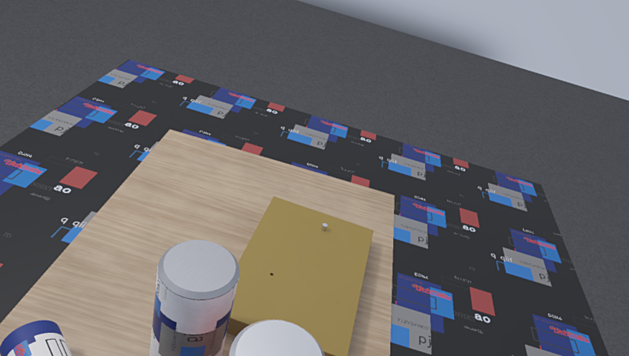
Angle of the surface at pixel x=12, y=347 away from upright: 46°
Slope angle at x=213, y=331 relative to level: 90°
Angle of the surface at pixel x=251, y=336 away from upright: 90°
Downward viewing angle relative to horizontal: 33°
